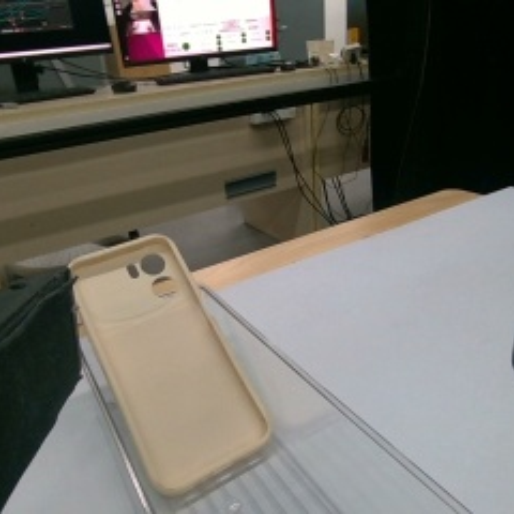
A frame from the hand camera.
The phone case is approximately 8 centimetres in width.
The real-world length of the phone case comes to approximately 17 centimetres.
